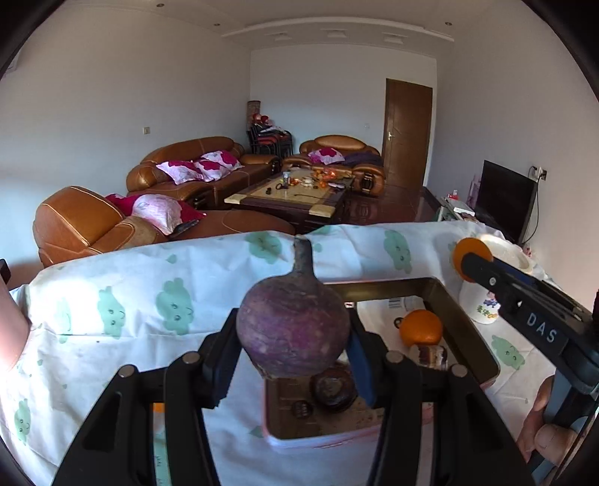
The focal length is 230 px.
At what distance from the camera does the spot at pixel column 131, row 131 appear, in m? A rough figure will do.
1.8
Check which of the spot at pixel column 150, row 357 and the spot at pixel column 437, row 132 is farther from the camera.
spot at pixel column 437, row 132
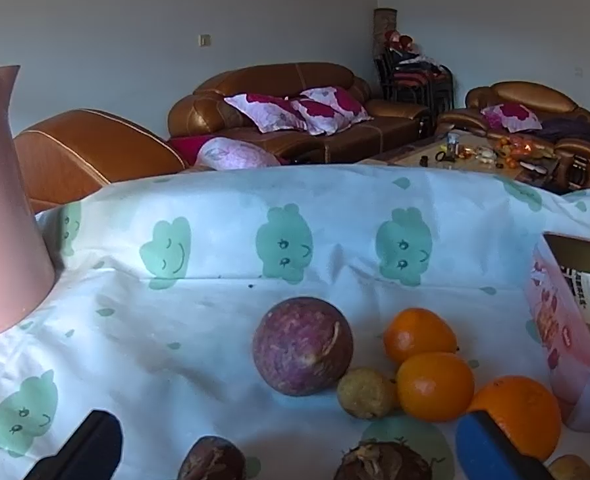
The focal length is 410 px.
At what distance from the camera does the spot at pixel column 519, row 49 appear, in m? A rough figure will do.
3.4
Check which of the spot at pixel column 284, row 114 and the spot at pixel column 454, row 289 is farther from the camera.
spot at pixel column 284, row 114
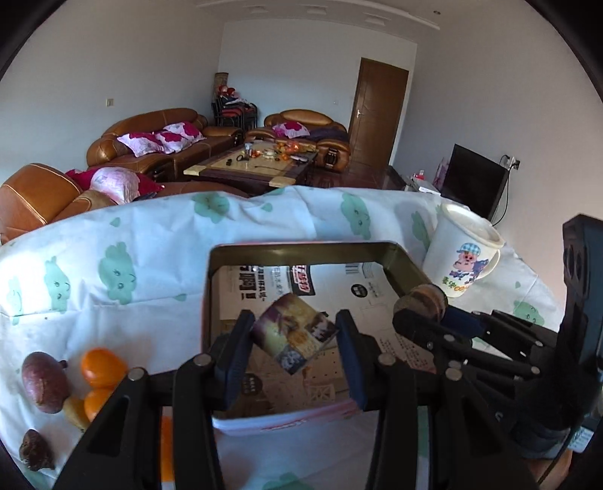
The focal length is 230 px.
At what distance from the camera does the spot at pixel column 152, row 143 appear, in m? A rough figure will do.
1.7
